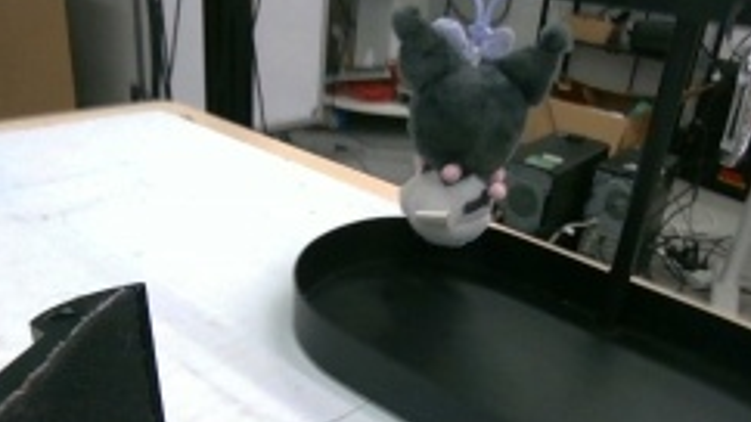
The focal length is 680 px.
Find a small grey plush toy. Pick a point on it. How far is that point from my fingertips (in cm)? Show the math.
Where the fingertips would meet: at (460, 320), depth ≈ 11.2 cm
Small grey plush toy: at (473, 94), depth ≈ 34.1 cm
Ahead = object depth - fingertip depth = 34.1 - 11.2 = 22.9 cm
Right of the fingertips ≈ 2.5 cm
Down from the fingertips ≈ -10.1 cm
Total distance = √(ahead² + right² + down²) = √(22.9² + 2.5² + (-10.1)²) = 25.2 cm
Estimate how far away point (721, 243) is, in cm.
203.9
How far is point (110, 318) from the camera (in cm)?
7.9
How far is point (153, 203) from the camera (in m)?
0.481
